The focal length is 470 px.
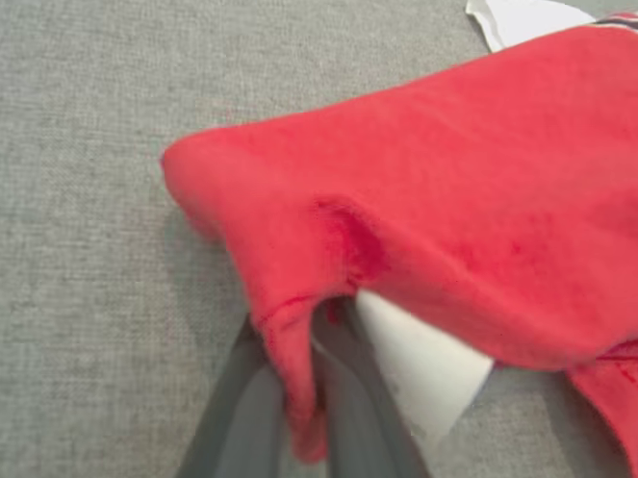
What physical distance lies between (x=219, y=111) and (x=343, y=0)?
0.085 meters

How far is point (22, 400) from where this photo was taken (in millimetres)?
93

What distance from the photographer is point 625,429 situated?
0.372 ft

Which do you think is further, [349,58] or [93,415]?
[349,58]

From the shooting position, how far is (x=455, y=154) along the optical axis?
12.2 cm

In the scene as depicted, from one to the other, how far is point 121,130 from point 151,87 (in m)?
0.019

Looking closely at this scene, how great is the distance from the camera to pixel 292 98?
15.4 centimetres

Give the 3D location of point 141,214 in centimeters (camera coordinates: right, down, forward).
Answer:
(-4.6, -0.6, 11.9)

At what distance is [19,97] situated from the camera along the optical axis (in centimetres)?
12.5

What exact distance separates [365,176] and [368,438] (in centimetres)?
6.5

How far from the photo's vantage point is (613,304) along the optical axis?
0.335 ft

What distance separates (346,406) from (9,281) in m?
0.083

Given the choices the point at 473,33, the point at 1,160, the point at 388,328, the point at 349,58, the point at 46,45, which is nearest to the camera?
the point at 388,328

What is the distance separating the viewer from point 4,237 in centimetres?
10.6

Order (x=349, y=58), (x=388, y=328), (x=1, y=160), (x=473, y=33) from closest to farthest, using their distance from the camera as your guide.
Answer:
(x=388, y=328) < (x=1, y=160) < (x=349, y=58) < (x=473, y=33)

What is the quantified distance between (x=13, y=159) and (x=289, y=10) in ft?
0.371

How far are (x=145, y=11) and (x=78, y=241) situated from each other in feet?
0.296

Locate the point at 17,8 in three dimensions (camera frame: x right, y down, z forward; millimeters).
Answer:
(-95, -73, 141)

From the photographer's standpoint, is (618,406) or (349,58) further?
(349,58)

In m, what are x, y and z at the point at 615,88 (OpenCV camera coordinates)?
(0.086, -0.044, 0.142)

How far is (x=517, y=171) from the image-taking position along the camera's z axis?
11.9 centimetres

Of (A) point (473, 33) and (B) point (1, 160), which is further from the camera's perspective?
(A) point (473, 33)

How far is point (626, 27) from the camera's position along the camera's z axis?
162 millimetres
